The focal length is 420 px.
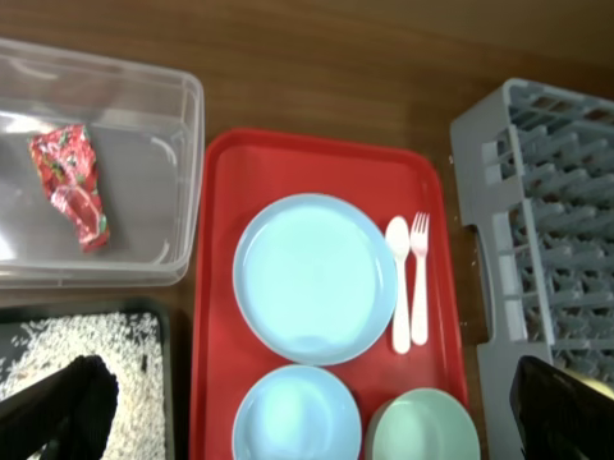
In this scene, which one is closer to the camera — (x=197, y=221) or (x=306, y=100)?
(x=197, y=221)

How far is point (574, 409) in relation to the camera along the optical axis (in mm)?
72

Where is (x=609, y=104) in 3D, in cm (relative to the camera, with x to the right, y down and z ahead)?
(41.5, -17.3, 55.7)

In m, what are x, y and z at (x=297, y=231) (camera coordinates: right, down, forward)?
(-0.011, 0.002, 0.470)

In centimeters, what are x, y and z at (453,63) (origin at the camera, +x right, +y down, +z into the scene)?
(22.7, -25.9, 63.7)

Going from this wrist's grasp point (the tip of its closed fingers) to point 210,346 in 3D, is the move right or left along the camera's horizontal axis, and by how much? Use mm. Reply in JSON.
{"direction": "left", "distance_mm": 96}

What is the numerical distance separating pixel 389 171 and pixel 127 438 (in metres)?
0.408

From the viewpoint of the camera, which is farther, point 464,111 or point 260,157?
point 464,111

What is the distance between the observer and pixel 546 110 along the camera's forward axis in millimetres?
552

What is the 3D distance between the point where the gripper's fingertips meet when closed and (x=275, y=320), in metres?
0.345

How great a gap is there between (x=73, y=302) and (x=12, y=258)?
3.02 inches

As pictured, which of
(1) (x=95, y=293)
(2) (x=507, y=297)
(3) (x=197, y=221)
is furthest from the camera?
(2) (x=507, y=297)

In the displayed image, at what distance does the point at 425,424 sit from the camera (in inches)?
17.59

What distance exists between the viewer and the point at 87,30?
47.6 centimetres

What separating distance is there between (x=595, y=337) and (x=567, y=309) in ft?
0.165

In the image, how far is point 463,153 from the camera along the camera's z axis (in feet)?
1.839

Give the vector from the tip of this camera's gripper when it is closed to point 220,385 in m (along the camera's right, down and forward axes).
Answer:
(-0.085, 0.117, 0.308)

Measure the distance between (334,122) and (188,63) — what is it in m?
0.192

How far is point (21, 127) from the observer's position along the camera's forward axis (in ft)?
1.366

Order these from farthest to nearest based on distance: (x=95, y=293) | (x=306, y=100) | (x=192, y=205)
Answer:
(x=306, y=100), (x=95, y=293), (x=192, y=205)

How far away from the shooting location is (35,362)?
1.195 feet

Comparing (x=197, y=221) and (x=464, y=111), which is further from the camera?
(x=464, y=111)

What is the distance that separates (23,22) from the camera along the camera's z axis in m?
0.456

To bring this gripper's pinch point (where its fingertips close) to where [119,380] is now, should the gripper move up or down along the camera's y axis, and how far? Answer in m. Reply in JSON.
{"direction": "down", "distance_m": 0.103}

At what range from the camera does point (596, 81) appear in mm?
733

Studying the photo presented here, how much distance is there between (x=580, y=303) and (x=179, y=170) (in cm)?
51.6

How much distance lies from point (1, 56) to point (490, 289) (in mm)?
542
